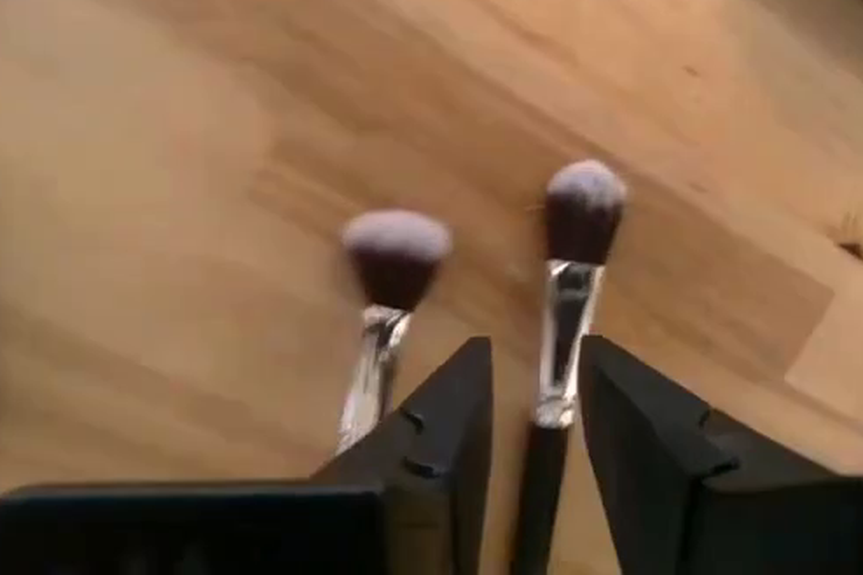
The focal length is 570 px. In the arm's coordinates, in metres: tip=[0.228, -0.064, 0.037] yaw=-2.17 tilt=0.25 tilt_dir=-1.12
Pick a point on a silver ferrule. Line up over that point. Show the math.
Silver ferrule: at (572, 277)
Going straight down, the gripper lands at: (501, 300)
Gap right in the image ~ 0.019 m
Gap up in the image ~ 0.007 m
Image right, in the arm's axes = (cos(yaw), sin(yaw)) = (cos(-2.17), sin(-2.17)) = (-0.564, -0.826)
Image up, in the arm's axes = (-sin(yaw), cos(yaw)) = (0.826, -0.564)
Move = gap right * image right + gap up * image up = 0.019 * (-0.564, -0.826) + 0.007 * (0.826, -0.564) = (-0.005, -0.020) m
Goal = tip + move = (0.228, -0.064) + (-0.005, -0.020) = (0.223, -0.084) m
Distance to move = sqrt((-0.005)**2 + (-0.020)**2) = 0.021 m
Already lined up (within 0.02 m)? 0.021 >= 0.02, so no
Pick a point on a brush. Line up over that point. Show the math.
Brush: at (587, 191)
Going straight down, the gripper lands at: (501, 300)
Gap right in the image ~ 0.023 m
Gap up in the image ~ 0.030 m
Image right, in the arm's axes = (cos(yaw), sin(yaw)) = (cos(-2.17), sin(-2.17)) = (-0.564, -0.826)
Image up, in the arm's axes = (-sin(yaw), cos(yaw)) = (0.826, -0.564)
Move = gap right * image right + gap up * image up = 0.023 * (-0.564, -0.826) + 0.030 * (0.826, -0.564) = (0.012, -0.036) m
Goal = tip + move = (0.228, -0.064) + (0.012, -0.036) = (0.240, -0.100) m
Distance to move = sqrt(0.012**2 + (-0.036)**2) = 0.038 m
Already lined up (within 0.02 m)? 0.038 >= 0.02, so no
